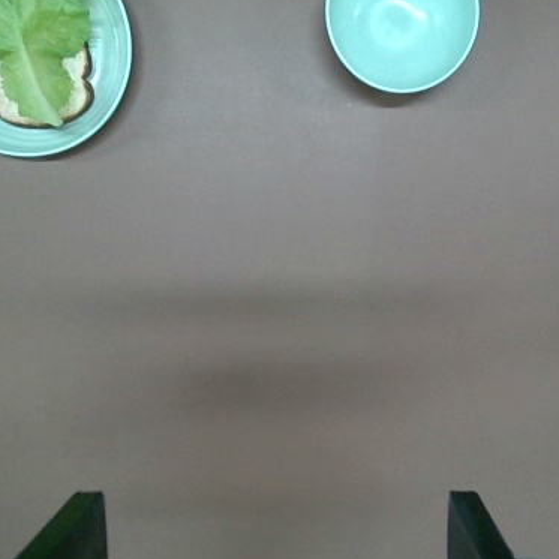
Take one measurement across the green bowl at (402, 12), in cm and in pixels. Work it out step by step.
Real size ≈ 13.5 cm
Edge pixels: (325, 10), (478, 10)
Apparent size = 478 − 325 = 153 px
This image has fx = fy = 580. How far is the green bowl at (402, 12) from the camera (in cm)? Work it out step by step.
Depth = focal length × real size ÷ apparent size = 580 × 13.5 ÷ 153 = 51.2 cm
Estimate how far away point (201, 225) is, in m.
0.572
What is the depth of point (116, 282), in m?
0.577
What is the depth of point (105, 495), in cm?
61.7
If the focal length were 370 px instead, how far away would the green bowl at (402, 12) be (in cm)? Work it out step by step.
Depth = focal length × real size ÷ apparent size = 370 × 13.5 ÷ 153 = 32.6 cm
